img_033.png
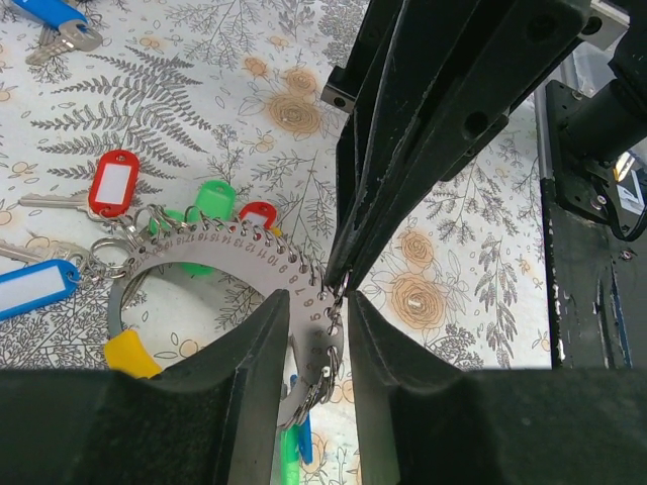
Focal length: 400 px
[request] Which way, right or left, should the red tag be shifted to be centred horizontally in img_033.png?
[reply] right
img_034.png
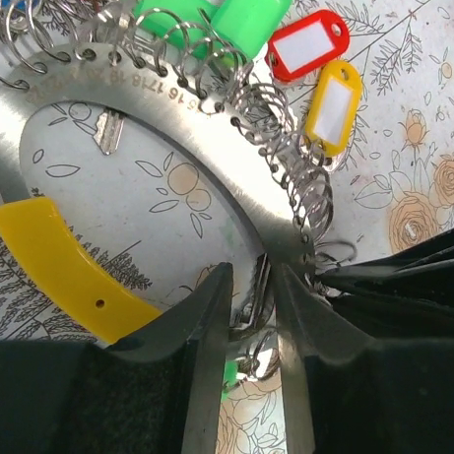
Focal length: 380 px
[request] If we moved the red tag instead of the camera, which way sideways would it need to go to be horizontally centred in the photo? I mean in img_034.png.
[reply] left
